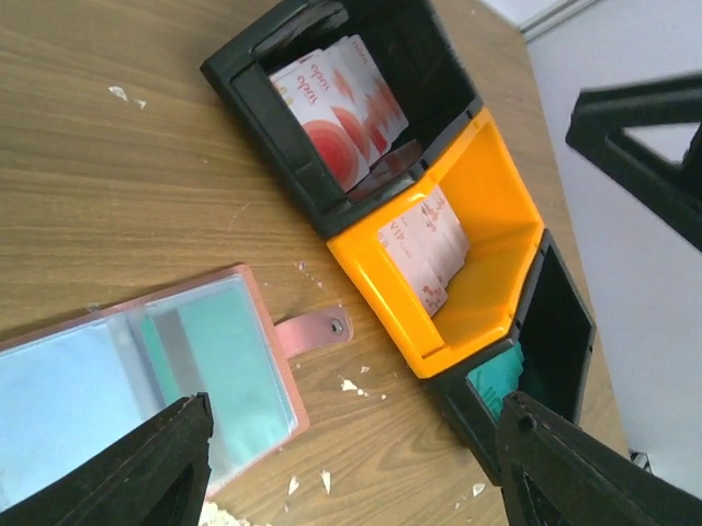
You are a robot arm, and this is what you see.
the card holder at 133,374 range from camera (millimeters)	192
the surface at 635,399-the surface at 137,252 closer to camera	surface at 137,252
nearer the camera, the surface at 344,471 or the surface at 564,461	surface at 564,461
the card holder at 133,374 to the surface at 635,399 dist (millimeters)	734
